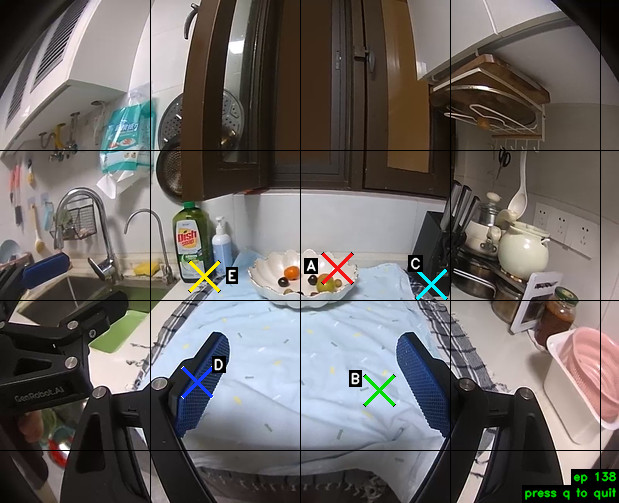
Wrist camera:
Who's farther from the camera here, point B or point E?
point E

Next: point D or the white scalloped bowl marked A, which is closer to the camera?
point D

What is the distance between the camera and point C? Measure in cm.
61.7

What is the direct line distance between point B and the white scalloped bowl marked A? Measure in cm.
40.2

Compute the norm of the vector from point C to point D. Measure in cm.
65.8

